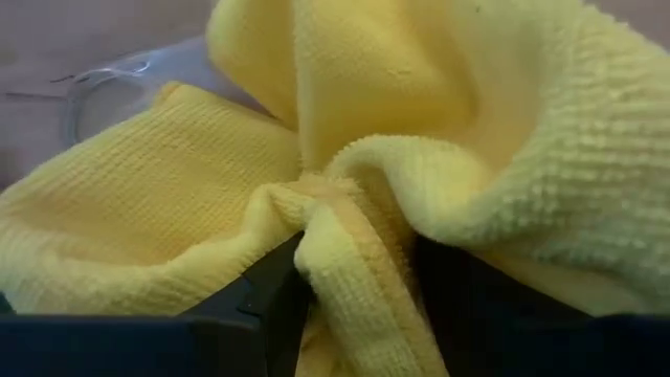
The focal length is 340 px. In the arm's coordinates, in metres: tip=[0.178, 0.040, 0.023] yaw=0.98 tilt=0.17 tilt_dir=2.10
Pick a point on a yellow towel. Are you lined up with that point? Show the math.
Yellow towel: at (345, 179)
Where the gripper would land: (368, 250)
Offset right in the picture ≈ -0.009 m
Offset up in the picture ≈ 0.025 m
Picture right, in the arm's axes = (cos(yaw), sin(yaw)) = (cos(0.98), sin(0.98)) = (0.557, 0.830)
Picture up, in the arm's axes = (-sin(yaw), cos(yaw)) = (-0.830, 0.557)
Move = offset right * picture right + offset up * picture up = -0.009 * (0.557, 0.830) + 0.025 * (-0.830, 0.557) = (-0.026, 0.006) m
Goal = tip + move = (0.178, 0.040) + (-0.026, 0.006) = (0.152, 0.046) m
Length of the move = sqrt((-0.026)^2 + 0.006^2) = 0.027 m
Lined up (within 0.02 m)? 0.027 >= 0.02, so no
